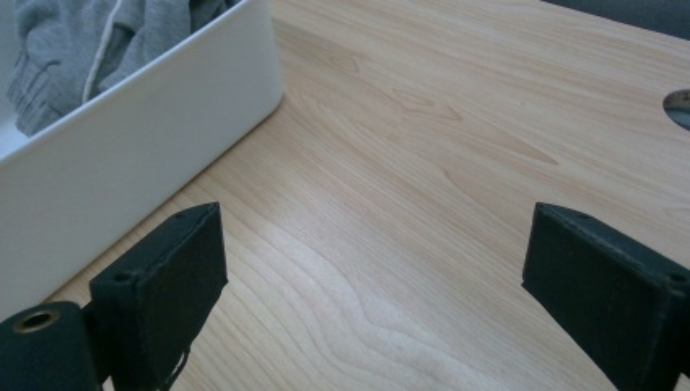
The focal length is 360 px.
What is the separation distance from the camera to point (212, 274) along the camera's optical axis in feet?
0.251

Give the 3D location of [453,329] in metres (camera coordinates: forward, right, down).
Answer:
(0.183, 0.057, 0.070)

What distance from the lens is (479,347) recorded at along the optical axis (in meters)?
0.178

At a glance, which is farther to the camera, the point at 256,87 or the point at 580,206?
the point at 256,87

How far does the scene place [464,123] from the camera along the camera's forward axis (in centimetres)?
26.3

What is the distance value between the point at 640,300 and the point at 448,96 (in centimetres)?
23.8

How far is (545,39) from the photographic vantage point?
0.311m

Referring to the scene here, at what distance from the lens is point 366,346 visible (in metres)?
0.182

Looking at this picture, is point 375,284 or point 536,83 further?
point 536,83

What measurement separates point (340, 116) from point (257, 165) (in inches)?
2.95

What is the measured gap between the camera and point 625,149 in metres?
0.239

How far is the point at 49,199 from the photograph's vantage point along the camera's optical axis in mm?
174

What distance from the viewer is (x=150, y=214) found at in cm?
24.0

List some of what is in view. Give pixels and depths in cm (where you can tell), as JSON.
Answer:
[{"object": "bin", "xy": [121, 162], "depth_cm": 19.3}, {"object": "garment", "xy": [96, 41]}]

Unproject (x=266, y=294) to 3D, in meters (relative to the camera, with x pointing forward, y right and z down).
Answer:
(0.202, -0.045, 0.057)

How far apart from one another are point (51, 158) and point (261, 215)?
0.111 meters

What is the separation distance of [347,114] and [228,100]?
0.297 ft

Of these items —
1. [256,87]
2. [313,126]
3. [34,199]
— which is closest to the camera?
[34,199]
